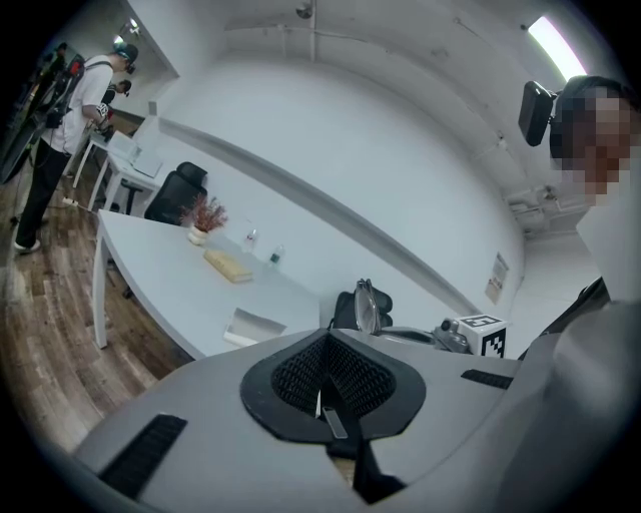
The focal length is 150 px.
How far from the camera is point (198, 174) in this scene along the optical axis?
3.607 ft

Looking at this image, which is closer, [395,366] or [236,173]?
[395,366]

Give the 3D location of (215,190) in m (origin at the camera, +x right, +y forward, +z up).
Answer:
(-1.028, 1.205, 0.615)

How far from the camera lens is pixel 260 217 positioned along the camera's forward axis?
1.228 meters

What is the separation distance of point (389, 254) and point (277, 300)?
101.8cm

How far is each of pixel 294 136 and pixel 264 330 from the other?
4.663 feet

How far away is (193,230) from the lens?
65.2 cm

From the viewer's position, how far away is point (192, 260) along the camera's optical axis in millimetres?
527

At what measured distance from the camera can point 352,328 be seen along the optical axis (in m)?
0.972

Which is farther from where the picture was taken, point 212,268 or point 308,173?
point 308,173

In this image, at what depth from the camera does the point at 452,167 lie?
1.169 metres

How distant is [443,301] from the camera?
4.309ft

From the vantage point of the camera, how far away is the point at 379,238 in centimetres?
127.6

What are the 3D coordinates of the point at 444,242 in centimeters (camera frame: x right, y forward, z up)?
(110.0, 116.4, 11.1)

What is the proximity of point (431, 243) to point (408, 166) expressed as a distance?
72.0cm

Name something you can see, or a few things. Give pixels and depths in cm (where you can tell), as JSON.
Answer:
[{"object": "person", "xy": [72, 130]}, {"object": "potted plant", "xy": [203, 216], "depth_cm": 62.9}, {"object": "case", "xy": [257, 326], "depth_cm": 40.8}, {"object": "yellowish book", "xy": [229, 266], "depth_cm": 63.1}]

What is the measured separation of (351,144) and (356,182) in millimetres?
373

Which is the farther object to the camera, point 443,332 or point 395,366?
point 443,332
